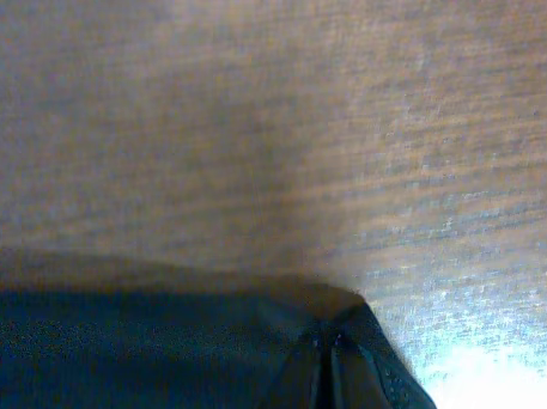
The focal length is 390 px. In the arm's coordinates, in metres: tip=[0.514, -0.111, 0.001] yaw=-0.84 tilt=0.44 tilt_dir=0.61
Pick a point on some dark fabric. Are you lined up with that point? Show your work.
Dark fabric: pixel (66, 360)
Going straight down, the gripper lands at: (322, 347)
Error right in the image: about -0.066 m
Error up in the image: about -0.004 m
Image right, in the arm's axes = (cos(yaw), sin(yaw)) = (cos(-0.84), sin(-0.84)) = (0.667, -0.745)
Image up, in the arm's axes = (-sin(yaw), cos(yaw)) = (0.745, 0.667)
Move = error right * image right + error up * image up = -0.066 * (0.667, -0.745) + (-0.004) * (0.745, 0.667) = (-0.047, 0.047) m
Goal = tip + move = (0.514, -0.111) + (-0.047, 0.047) = (0.467, -0.064) m
Length of the move = sqrt((-0.047)^2 + 0.047^2) = 0.066 m
Lined up (within 0.02 m)? 0.066 >= 0.02, so no
